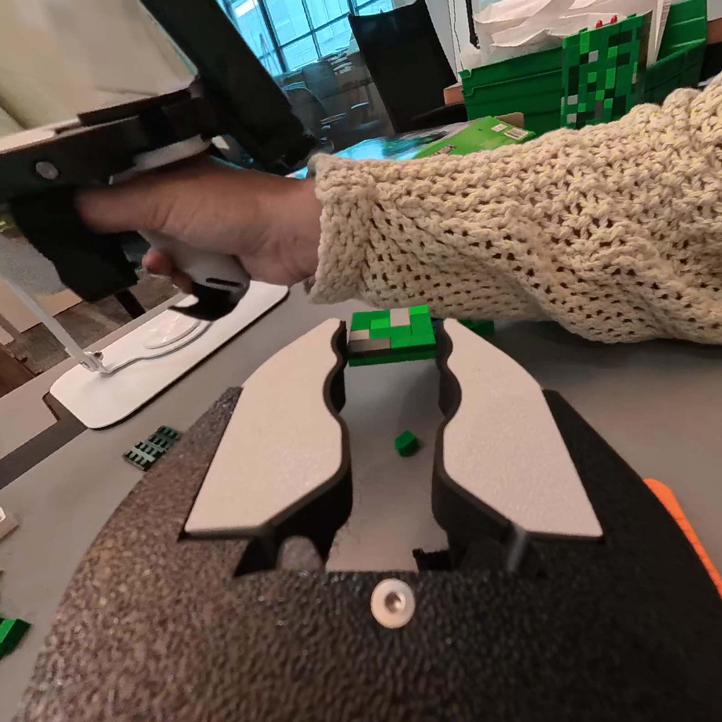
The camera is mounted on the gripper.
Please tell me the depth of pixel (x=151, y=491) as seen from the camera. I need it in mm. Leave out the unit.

72

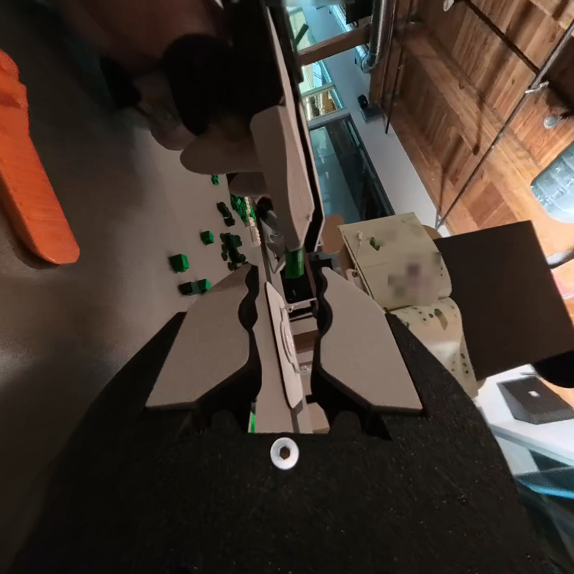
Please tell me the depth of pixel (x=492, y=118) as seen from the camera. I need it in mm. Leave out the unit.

2991

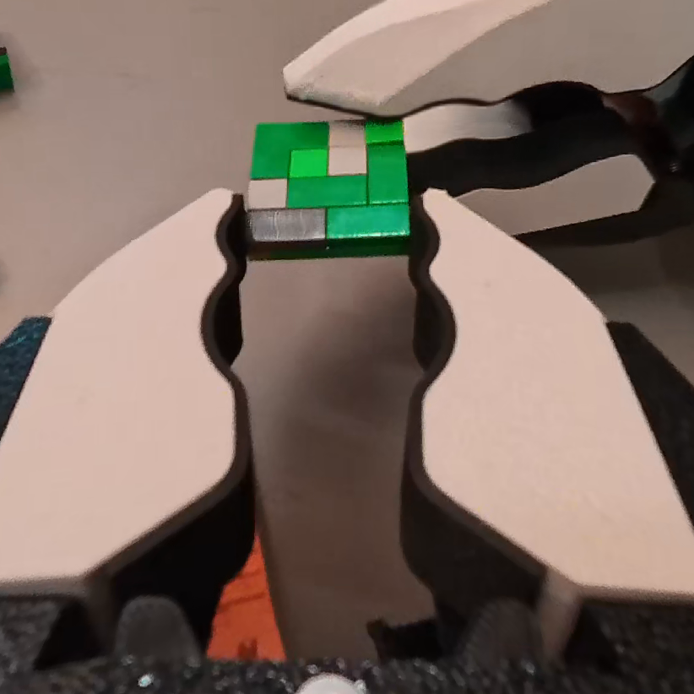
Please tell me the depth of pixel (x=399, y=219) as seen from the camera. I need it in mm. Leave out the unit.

128

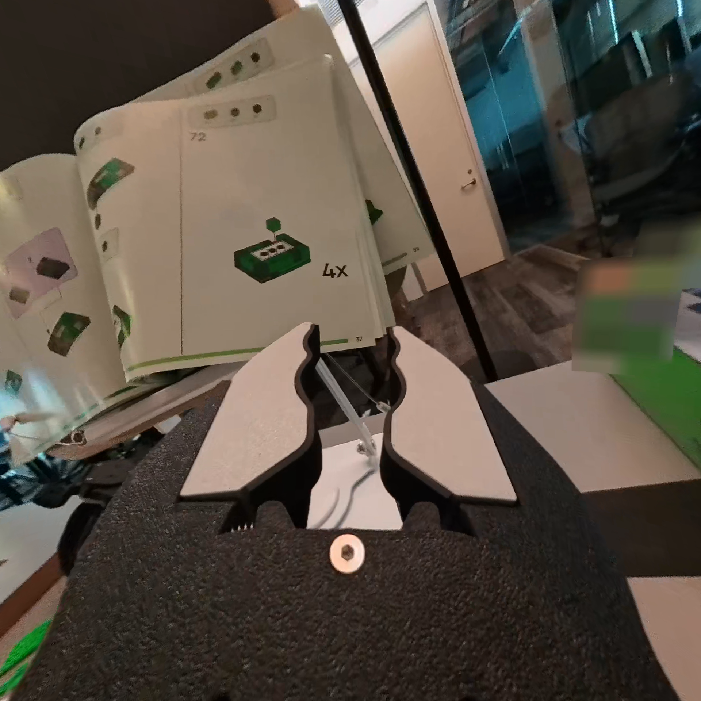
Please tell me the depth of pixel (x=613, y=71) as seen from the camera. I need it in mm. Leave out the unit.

2776

